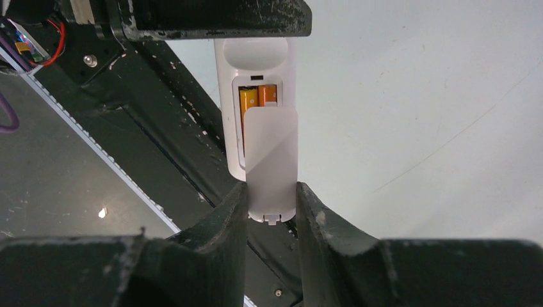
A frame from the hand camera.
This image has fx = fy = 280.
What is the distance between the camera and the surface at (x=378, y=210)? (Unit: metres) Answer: around 0.385 metres
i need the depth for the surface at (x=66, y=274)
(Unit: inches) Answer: around 1.2 inches
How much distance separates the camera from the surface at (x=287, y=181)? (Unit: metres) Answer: around 0.148 metres
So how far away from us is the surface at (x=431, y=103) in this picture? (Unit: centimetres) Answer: around 34.9 centimetres
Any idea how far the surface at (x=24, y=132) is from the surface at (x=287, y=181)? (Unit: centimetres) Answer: around 37.8 centimetres
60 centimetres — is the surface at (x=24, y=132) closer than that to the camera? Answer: yep
